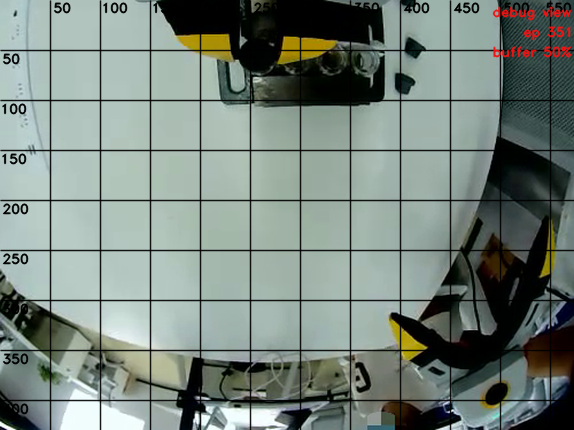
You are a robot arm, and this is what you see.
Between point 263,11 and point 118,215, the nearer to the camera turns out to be point 263,11.
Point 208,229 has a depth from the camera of 0.254 m.
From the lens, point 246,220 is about 0.250 m away.
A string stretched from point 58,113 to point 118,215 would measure 0.145 m.
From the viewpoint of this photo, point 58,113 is 0.164 m away.
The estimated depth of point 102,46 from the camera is 0.136 m.
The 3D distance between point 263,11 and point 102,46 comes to 0.161 m.
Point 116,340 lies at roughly 2.114 m from the camera.
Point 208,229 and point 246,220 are 0.044 m apart.
